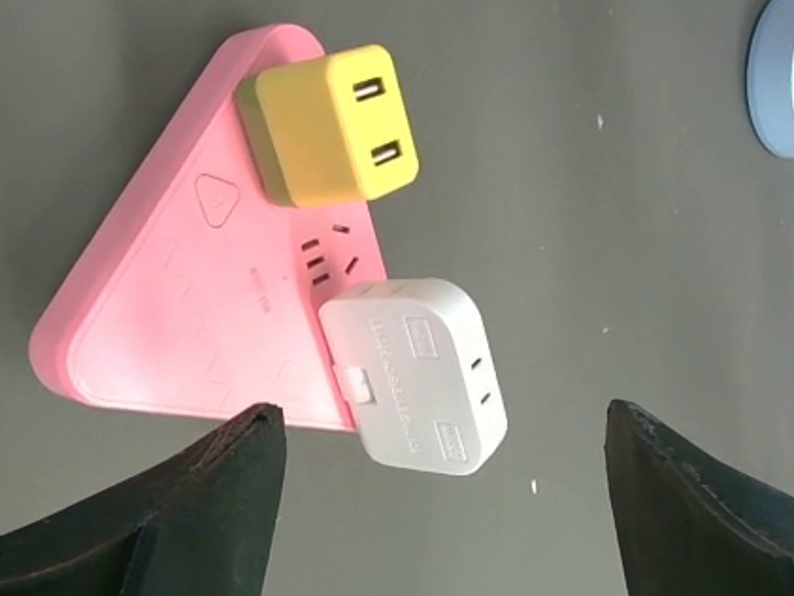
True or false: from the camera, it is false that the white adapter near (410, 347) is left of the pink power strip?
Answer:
true
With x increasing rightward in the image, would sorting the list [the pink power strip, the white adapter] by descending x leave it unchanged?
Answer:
no
